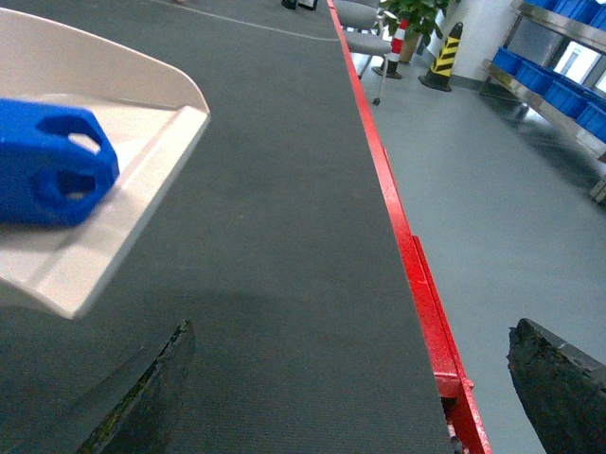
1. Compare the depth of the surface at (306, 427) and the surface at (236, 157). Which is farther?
The surface at (236, 157), it's more distant.
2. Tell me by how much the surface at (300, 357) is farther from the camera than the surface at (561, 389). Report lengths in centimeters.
Depth difference is 28.4 cm.
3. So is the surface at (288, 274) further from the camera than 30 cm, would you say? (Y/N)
Y
